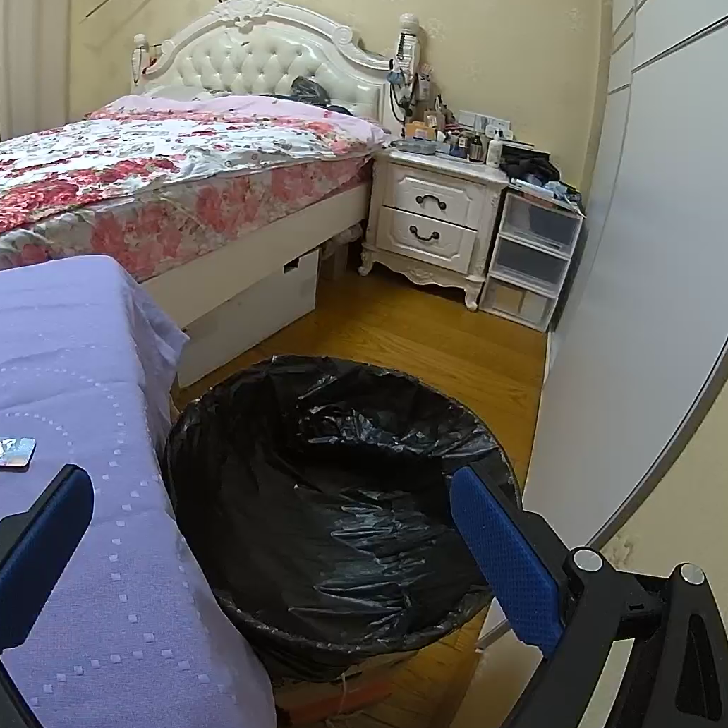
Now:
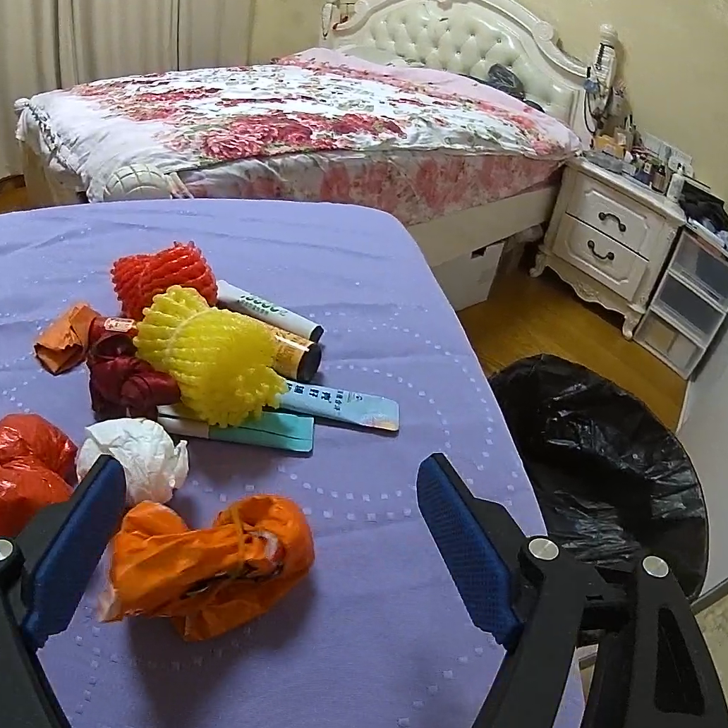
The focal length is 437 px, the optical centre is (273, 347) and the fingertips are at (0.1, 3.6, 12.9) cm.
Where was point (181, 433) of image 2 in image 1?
out of view
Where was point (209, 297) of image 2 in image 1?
out of view
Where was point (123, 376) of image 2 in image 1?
out of view
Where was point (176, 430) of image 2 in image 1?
out of view
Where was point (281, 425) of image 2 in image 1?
out of view
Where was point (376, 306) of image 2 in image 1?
[47, 354]
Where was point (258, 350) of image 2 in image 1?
out of view
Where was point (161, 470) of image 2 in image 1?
out of view
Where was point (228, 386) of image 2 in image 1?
out of view
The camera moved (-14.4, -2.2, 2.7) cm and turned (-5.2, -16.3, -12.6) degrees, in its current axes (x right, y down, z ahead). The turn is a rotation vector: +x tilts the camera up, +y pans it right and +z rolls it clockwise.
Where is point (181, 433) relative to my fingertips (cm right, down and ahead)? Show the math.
Same point in image 1: out of view, so can't triangulate
Depth: about 20.6 cm
Right of the camera: about -4.5 cm
Down from the camera: about 4.2 cm
From the fingertips = (right, down, depth) - fingertips = (-4.5, 4.2, 20.6) - (0.1, 3.6, 12.9) = (-4.6, 0.6, 7.7) cm
Would closing now pinch that exact spot? no
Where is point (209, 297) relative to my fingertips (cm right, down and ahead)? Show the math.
Same point in image 1: out of view, so can't triangulate
Depth: about 25.6 cm
Right of the camera = (x - centre x) * depth / focal length = (209 - 273) * 25.6 / 437 = -3.7 cm
Down from the camera = (y - centre y) * depth / focal length = (297 - 347) * 25.6 / 437 = -2.9 cm
From the fingertips = (right, down, depth) - fingertips = (-3.7, -2.9, 25.6) - (0.1, 3.6, 12.9) = (-3.8, -6.5, 12.7) cm
Would closing now pinch that exact spot? no
